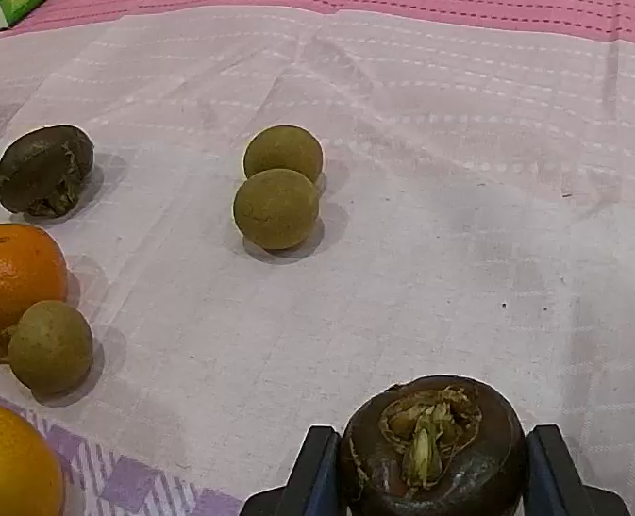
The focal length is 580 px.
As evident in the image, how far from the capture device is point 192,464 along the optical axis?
13.2 cm

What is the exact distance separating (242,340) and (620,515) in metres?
0.105

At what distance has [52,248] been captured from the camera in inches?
6.57

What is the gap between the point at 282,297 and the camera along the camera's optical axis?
0.535 ft

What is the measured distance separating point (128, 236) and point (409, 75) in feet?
0.426

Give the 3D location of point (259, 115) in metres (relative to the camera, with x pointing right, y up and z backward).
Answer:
(-0.025, 0.058, -0.231)

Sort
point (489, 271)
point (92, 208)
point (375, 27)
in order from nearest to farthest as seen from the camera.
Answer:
point (489, 271)
point (92, 208)
point (375, 27)

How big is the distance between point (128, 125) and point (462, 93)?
0.144m

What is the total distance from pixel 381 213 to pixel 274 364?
0.060 meters

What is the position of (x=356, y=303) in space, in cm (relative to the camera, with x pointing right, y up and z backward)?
(1.0, -1.2, -15.7)

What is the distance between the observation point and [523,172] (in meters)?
0.182

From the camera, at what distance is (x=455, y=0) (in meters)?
0.289

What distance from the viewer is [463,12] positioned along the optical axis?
0.909ft

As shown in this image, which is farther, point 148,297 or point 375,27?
point 375,27

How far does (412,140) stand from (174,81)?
13.0cm

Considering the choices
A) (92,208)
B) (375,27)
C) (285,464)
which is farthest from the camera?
(375,27)

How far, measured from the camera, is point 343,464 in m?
0.110

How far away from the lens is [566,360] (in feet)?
0.433

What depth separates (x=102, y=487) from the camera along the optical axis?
131 mm

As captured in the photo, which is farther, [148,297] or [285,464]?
[148,297]

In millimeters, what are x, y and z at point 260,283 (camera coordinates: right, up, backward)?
(-17, -7, -168)

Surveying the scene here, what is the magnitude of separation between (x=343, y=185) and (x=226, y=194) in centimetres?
4.1

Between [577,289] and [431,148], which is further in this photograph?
[431,148]
